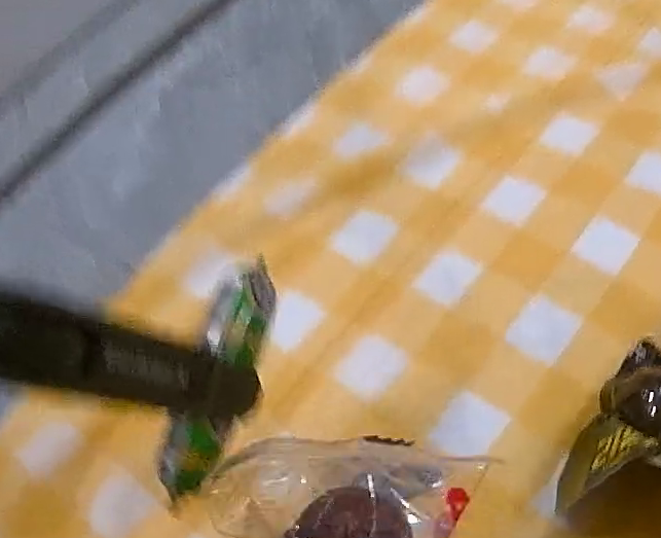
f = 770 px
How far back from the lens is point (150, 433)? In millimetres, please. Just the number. 353
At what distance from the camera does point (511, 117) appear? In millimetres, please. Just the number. 444
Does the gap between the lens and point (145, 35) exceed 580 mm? Yes.
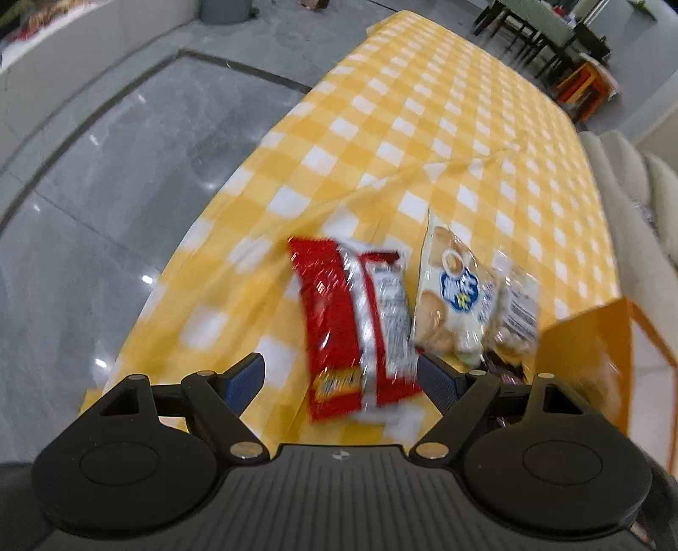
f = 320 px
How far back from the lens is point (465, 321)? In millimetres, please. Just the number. 221
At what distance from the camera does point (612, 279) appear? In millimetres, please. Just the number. 403
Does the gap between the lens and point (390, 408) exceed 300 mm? No.
